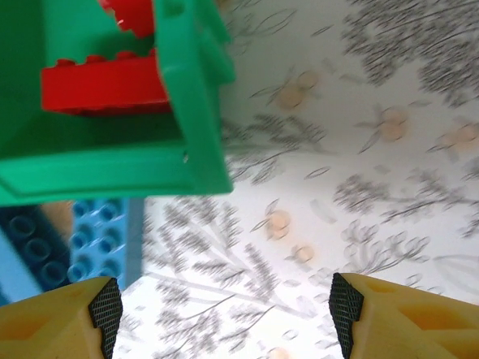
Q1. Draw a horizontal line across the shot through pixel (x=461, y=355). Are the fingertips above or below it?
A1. above

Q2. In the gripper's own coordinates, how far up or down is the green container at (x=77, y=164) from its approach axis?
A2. up by 18 mm

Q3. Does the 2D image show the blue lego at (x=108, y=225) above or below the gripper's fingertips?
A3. above

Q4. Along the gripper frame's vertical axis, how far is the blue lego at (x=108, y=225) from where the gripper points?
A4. down by 21 mm

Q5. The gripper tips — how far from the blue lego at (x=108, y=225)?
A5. roughly 87 mm

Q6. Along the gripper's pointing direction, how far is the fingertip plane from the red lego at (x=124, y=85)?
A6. roughly 69 mm

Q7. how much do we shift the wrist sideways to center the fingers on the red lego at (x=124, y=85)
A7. left by 42 mm

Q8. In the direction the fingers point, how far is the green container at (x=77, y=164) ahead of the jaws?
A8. roughly 50 mm

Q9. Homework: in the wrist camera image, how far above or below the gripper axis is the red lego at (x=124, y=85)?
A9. up by 46 mm

